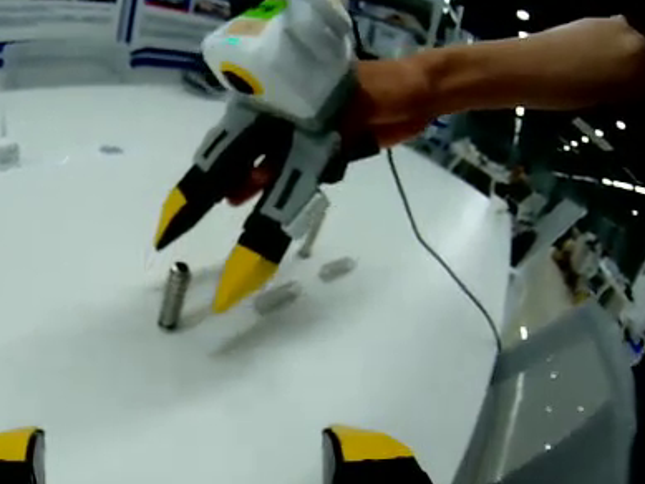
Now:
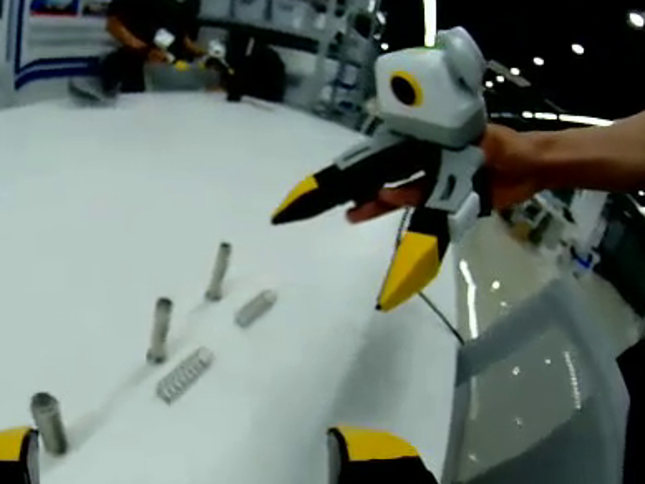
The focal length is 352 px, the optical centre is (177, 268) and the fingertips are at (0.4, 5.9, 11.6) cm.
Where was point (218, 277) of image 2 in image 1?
[313, 234]
